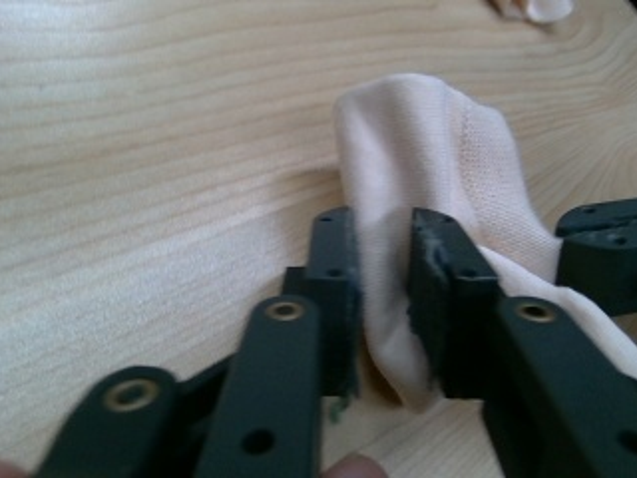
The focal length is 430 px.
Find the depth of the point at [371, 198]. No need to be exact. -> 10cm
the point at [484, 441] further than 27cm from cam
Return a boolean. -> false
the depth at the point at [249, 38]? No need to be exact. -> 14cm
